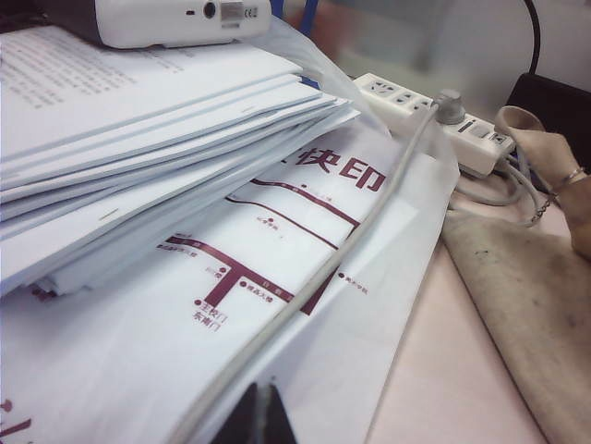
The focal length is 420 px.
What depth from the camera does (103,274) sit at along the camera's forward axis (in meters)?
0.21

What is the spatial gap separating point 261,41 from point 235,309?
32.4 centimetres

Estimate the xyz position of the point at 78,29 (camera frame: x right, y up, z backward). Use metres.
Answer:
(-0.163, 0.140, -0.305)

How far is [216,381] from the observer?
190 millimetres

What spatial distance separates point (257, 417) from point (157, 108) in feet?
0.71

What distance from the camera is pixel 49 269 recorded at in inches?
7.16

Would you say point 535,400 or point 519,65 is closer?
point 535,400

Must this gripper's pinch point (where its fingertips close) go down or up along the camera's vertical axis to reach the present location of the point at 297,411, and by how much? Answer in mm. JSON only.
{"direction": "down", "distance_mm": 51}

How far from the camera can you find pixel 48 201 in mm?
191

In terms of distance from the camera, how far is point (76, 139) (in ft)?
0.71

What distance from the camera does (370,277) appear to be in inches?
10.46

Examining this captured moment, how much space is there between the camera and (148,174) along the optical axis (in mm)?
223

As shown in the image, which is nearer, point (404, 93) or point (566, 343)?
point (566, 343)

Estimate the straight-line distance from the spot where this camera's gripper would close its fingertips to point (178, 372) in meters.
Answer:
0.11

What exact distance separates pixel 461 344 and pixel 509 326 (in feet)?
0.11

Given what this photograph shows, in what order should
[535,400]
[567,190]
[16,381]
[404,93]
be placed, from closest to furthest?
[16,381]
[535,400]
[567,190]
[404,93]

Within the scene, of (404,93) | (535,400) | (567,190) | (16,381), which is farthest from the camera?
(404,93)

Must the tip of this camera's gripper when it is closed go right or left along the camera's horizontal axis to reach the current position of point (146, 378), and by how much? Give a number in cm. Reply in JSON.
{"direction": "left", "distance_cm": 5.9}

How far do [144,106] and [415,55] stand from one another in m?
0.44

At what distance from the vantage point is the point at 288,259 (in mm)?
251

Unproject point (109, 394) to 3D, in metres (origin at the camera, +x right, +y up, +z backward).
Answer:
(-0.080, -0.071, -0.175)

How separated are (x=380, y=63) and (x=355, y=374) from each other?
494 mm

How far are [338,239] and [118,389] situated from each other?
0.500 ft

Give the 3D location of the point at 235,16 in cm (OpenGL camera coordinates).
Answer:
(-5.6, 17.3, -35.2)

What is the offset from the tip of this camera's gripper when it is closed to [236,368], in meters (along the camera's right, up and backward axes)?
(-0.022, -0.030, -0.102)

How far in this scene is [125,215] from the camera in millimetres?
206

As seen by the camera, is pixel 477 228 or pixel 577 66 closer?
pixel 477 228
